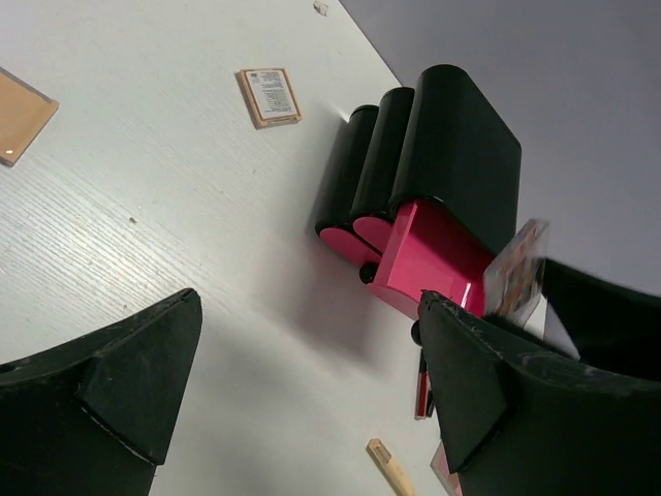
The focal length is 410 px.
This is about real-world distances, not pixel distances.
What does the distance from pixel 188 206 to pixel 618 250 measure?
2.758 feet

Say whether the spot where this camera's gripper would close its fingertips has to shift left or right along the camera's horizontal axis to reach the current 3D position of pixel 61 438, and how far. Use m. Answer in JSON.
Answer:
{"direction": "left", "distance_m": 0.041}

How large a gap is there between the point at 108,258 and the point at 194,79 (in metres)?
0.219

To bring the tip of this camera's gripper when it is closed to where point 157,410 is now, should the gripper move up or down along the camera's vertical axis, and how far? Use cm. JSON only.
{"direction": "down", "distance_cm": 2.7}

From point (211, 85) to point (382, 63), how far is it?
345 mm

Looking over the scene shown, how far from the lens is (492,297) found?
0.781 ft

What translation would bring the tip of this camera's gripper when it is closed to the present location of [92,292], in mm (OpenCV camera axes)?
(-194, 19, 198)

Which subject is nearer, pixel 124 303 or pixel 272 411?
pixel 124 303

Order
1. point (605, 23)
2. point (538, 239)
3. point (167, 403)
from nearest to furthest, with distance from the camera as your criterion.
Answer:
point (167, 403) < point (538, 239) < point (605, 23)

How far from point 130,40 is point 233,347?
1.078 feet

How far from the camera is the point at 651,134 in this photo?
1.996 ft

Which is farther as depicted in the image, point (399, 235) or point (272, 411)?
point (272, 411)

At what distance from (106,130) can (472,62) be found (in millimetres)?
537

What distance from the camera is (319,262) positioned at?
522 mm

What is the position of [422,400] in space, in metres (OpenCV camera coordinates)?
(0.150, 0.222, 0.604)

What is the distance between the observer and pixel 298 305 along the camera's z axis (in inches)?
19.28

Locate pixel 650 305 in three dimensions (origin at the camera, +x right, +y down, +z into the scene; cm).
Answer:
(20.5, 3.3, 25.1)

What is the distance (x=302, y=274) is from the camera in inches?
19.71

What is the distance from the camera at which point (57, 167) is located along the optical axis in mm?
344

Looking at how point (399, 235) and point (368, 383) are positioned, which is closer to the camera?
point (399, 235)

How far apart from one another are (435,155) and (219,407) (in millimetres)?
336

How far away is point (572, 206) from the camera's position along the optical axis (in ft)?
2.538

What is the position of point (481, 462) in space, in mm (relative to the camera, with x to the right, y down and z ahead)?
(36, 47, 90)

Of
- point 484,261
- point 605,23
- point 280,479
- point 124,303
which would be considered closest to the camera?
point 124,303

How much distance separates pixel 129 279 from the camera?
369mm

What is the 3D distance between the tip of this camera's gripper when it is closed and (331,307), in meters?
0.377

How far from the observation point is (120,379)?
0.297 feet
